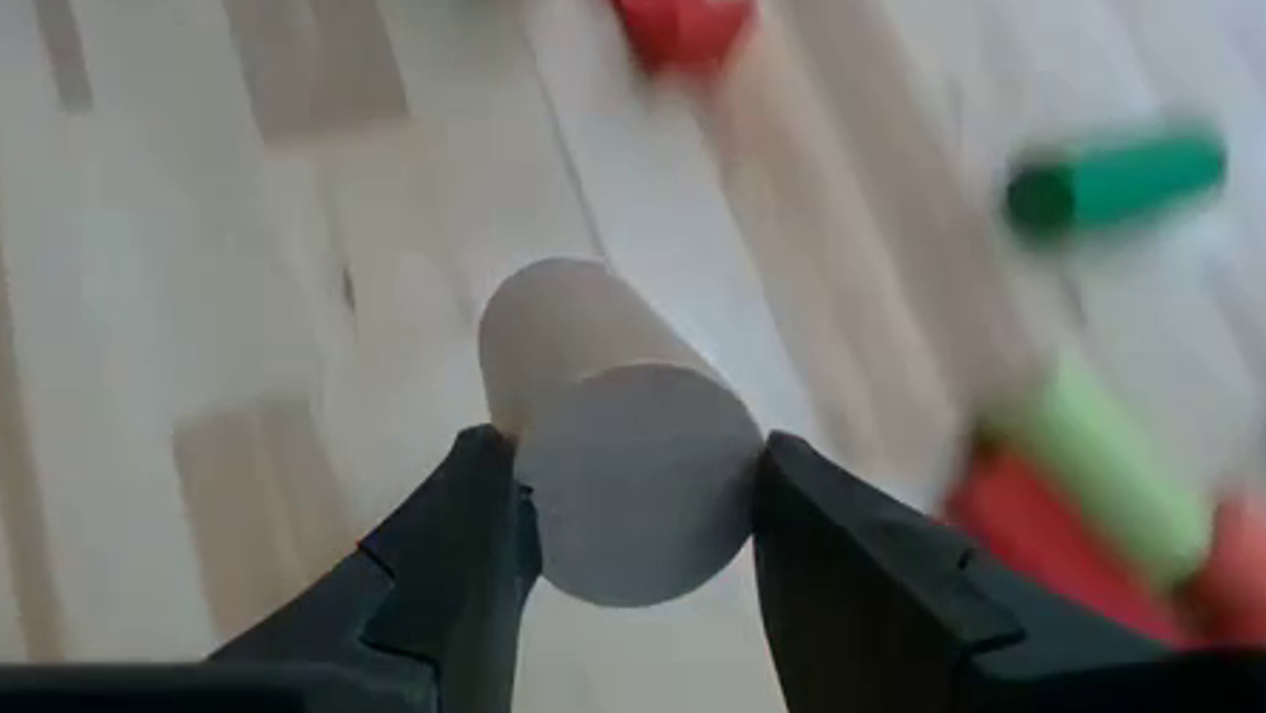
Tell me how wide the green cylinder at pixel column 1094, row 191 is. Approximately 2.8 centimetres.
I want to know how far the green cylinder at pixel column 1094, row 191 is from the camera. Approximately 28.3 centimetres.
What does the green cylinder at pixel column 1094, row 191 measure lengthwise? Approximately 6.9 centimetres.
